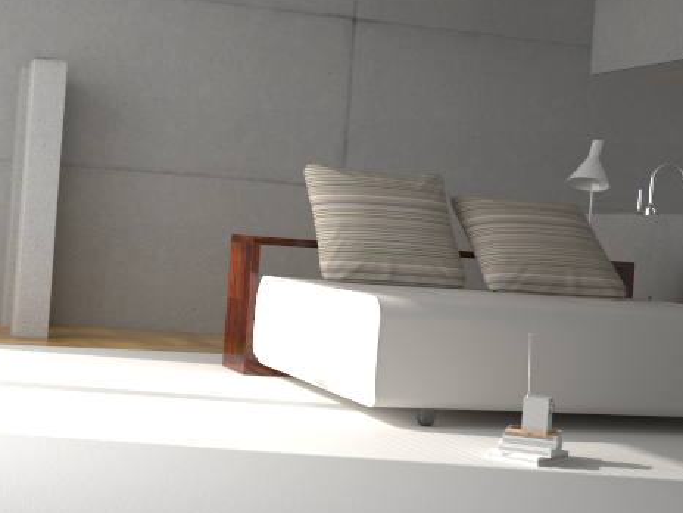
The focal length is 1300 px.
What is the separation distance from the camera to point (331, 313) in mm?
5640

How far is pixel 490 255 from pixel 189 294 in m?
2.89

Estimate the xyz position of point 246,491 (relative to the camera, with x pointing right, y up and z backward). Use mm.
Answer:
(-276, -679, -3778)

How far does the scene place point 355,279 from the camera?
654cm

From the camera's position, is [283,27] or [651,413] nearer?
[651,413]

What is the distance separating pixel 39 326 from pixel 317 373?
8.51 ft

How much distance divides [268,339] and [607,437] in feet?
5.69

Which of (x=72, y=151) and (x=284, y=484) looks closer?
(x=284, y=484)

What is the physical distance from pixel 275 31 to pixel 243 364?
3.28 meters

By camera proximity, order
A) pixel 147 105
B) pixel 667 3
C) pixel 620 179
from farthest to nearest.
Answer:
pixel 620 179, pixel 147 105, pixel 667 3

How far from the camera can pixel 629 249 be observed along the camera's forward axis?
8.53m

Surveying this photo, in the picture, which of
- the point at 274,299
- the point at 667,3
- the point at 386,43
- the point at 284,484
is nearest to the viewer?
the point at 284,484

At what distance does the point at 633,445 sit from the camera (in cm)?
536

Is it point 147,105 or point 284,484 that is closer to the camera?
point 284,484

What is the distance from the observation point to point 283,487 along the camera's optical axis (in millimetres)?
3889

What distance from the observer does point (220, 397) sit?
577cm

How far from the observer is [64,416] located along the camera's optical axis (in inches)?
191

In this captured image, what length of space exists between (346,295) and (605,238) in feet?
12.1

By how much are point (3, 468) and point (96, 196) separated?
5.12 m

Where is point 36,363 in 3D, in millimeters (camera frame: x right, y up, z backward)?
(-1536, -539, -6462)

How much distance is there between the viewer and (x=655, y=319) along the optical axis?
5.70 m

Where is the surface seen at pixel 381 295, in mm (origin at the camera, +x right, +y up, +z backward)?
(163, -160, -5413)

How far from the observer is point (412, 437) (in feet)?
16.7
